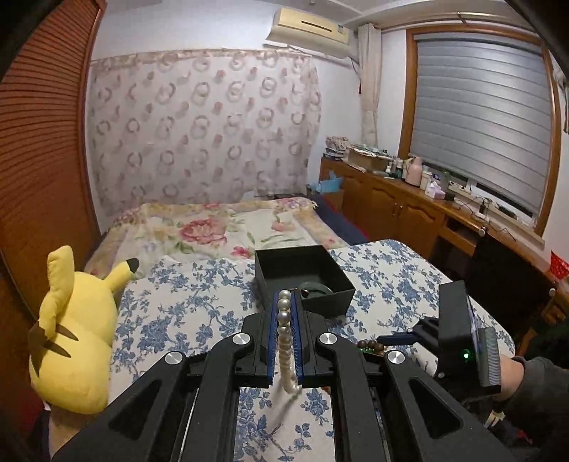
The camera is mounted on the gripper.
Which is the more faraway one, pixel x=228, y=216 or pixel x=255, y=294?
Pixel x=228, y=216.
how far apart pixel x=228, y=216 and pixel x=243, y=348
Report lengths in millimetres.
About 1268 millimetres.
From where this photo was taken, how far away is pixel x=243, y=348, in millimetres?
About 73 millimetres.
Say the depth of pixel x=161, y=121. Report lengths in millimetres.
About 1497 millimetres.
